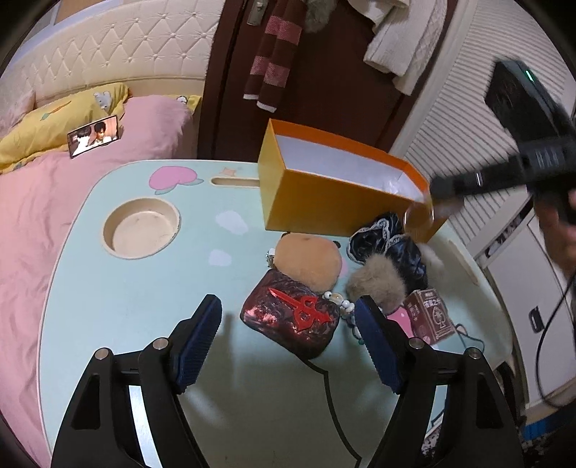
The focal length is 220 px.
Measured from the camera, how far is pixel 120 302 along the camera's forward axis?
4.62 inches

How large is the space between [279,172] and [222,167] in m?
0.12

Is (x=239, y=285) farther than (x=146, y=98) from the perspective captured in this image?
No

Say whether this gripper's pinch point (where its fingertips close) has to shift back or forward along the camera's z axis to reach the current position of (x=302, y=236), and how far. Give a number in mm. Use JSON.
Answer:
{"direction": "forward", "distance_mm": 42}

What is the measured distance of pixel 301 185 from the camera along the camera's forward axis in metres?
0.17

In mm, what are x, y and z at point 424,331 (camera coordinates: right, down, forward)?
(122, 80, 157)

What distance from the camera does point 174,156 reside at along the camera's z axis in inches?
19.14

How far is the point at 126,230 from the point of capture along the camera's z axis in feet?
0.55

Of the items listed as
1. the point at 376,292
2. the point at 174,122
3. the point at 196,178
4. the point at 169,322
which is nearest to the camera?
the point at 169,322

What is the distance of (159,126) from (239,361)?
0.59 metres

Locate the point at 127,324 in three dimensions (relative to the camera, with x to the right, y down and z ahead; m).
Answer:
(-0.105, 0.054, 0.110)

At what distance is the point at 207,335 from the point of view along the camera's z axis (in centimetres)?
9.1

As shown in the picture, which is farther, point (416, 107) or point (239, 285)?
point (416, 107)

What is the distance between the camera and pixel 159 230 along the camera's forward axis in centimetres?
17.5

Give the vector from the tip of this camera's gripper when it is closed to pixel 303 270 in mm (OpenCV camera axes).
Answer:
(12, -14, 22)

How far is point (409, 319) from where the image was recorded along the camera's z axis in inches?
7.01

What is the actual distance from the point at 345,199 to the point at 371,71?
757 millimetres

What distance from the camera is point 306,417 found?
10.4 cm

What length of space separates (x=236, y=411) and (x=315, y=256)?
117 mm

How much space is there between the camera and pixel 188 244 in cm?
16.9

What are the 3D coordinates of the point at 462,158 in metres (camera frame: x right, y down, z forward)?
(0.587, -0.276, 0.532)

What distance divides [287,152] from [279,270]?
0.18 m

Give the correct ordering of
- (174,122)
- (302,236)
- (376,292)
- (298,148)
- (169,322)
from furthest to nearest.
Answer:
(174,122), (298,148), (302,236), (376,292), (169,322)

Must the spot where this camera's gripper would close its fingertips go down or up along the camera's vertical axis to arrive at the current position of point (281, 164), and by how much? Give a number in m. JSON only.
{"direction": "up", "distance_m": 0.094}

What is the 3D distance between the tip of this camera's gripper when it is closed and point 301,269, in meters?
0.03

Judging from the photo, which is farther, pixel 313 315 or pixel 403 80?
pixel 403 80
